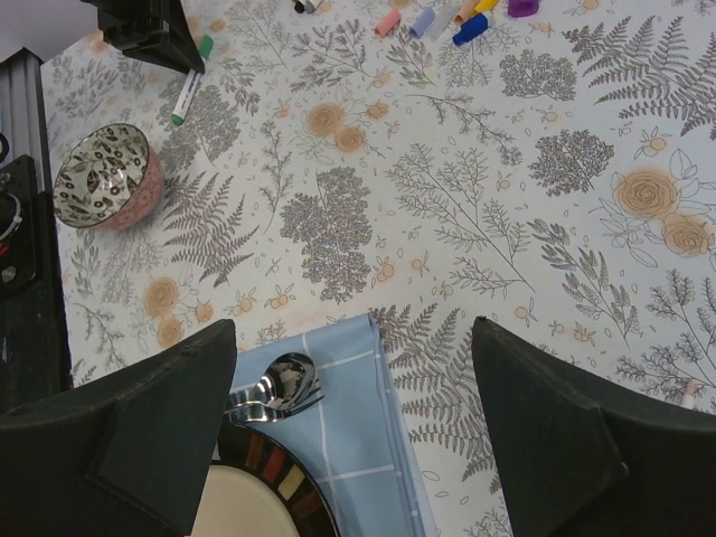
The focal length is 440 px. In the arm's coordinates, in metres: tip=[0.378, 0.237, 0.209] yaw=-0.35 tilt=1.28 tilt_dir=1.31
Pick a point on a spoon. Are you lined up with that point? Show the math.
Spoon: at (289, 379)
Spot straight below the gripper: (433, 396)
Error right in the image ≈ -0.103 m
Error up in the image ≈ 0.012 m
Image right, in the arm's axes = (cos(yaw), sin(yaw)) = (cos(-0.35), sin(-0.35)) = (0.939, -0.343)
Image up, in the arm's axes = (-sin(yaw), cos(yaw)) = (0.343, 0.939)
Move = error right · image right + error up · image up = -0.103 · (0.939, -0.343) + 0.012 · (0.343, 0.939) = (-0.093, 0.047) m
New position = tip + move = (0.378, 0.237) + (-0.093, 0.047) = (0.285, 0.284) m
Distance to move = √((-0.093)² + 0.047²) = 0.104 m
Lined up (within 0.02 m)? 0.104 ≥ 0.02, so no
